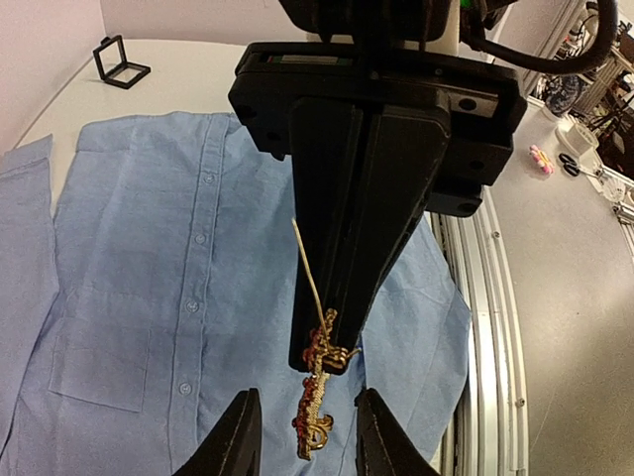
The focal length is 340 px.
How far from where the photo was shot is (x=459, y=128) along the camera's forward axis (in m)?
0.105

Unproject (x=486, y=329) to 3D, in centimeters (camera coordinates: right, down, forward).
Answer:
(22.4, 12.2, 36.9)

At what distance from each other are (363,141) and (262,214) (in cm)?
33.3

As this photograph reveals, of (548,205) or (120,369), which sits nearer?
(120,369)

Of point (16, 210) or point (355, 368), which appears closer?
point (355, 368)

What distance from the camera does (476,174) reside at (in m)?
0.119

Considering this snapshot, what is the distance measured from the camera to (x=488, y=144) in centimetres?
10.3

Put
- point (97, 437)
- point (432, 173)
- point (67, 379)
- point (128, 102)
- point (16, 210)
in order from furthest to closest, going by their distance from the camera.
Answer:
point (128, 102) → point (16, 210) → point (67, 379) → point (97, 437) → point (432, 173)

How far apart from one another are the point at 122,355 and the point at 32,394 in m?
0.124

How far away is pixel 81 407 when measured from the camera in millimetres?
259

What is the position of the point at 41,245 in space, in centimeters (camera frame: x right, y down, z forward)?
(-34.2, 1.7, 33.9)

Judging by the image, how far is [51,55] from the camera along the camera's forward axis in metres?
0.474

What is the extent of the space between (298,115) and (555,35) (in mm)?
839

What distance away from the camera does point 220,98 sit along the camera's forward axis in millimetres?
538

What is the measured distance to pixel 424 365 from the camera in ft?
1.106

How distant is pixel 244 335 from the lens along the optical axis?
1.085 feet

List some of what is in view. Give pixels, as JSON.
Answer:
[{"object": "brooch", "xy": [317, 398]}]

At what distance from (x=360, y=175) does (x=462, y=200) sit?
6.5cm
